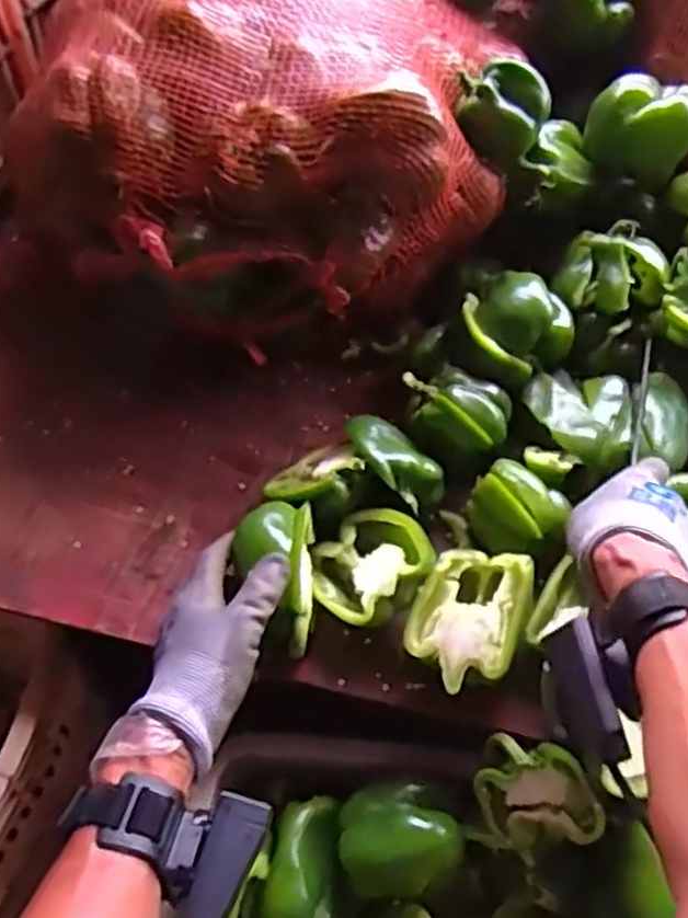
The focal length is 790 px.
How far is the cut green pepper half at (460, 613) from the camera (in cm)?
53.4
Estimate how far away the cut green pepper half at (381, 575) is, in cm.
54.9
